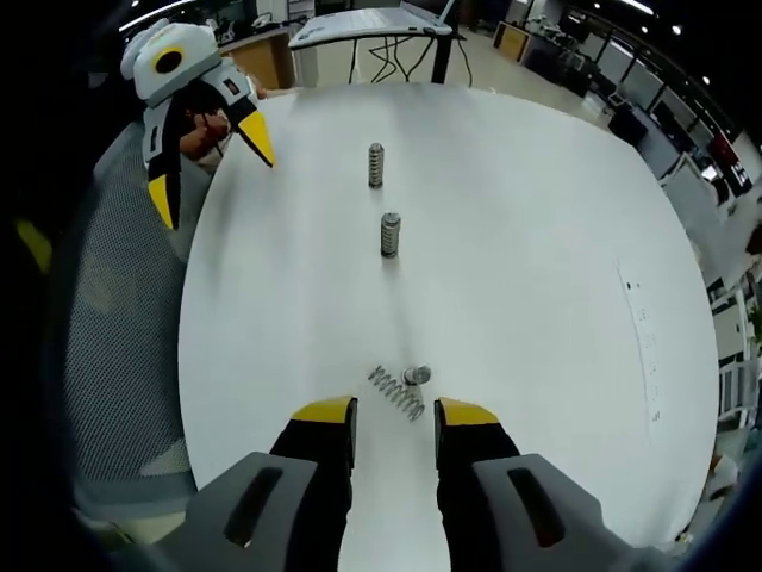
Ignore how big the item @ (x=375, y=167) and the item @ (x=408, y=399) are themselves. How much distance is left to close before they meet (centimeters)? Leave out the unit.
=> 18.9
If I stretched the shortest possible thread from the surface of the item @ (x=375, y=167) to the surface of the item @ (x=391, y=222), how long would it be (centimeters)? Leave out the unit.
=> 8.1
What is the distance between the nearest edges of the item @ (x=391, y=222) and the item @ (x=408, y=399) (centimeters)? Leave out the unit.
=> 10.0
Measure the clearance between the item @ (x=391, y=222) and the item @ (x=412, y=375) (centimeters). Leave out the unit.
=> 10.2
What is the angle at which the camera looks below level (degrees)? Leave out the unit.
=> 68
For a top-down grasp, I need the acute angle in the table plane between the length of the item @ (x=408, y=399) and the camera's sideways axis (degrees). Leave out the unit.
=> 47
